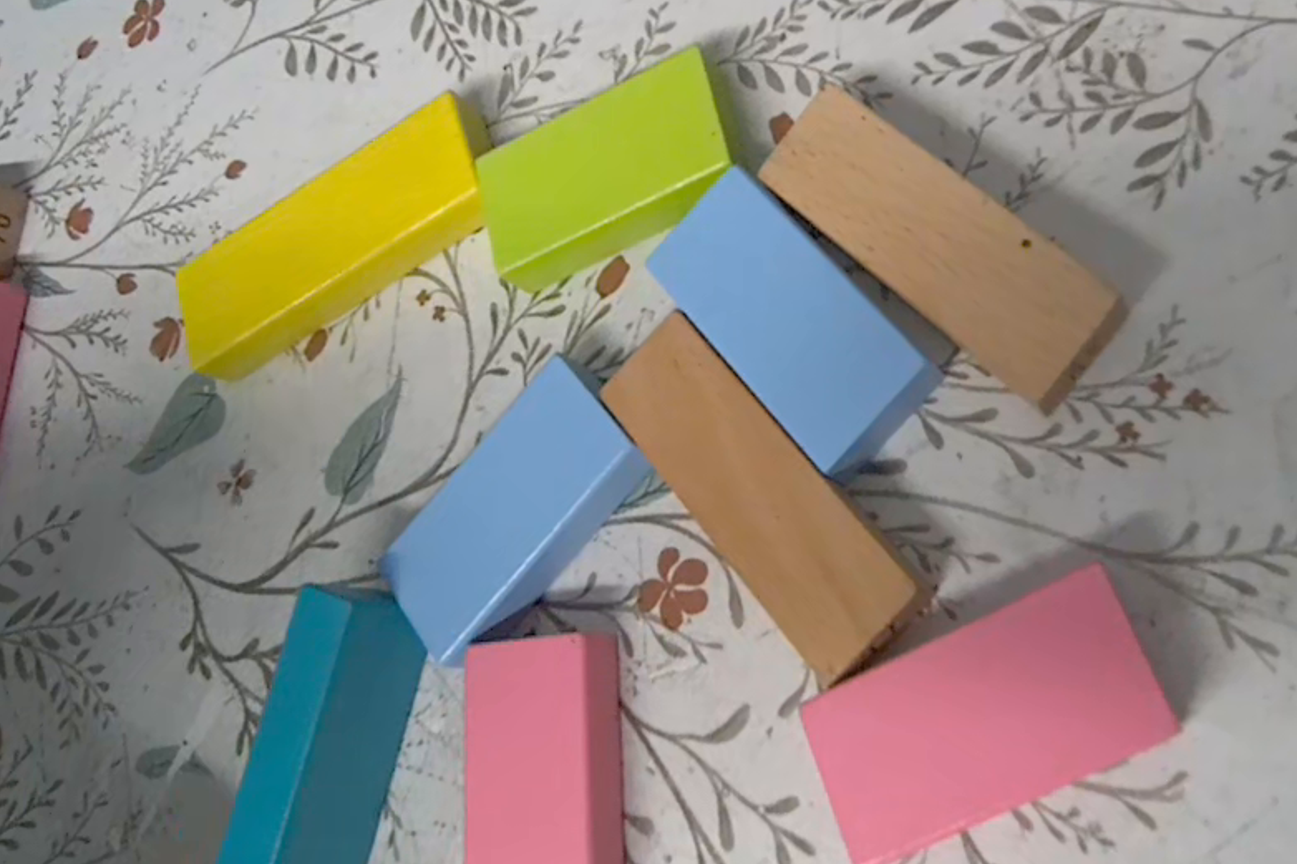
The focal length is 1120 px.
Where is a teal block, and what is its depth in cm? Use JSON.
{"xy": [325, 752], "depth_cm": 22.9}
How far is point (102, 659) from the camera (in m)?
0.285
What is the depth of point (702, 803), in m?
0.224
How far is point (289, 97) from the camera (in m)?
0.312
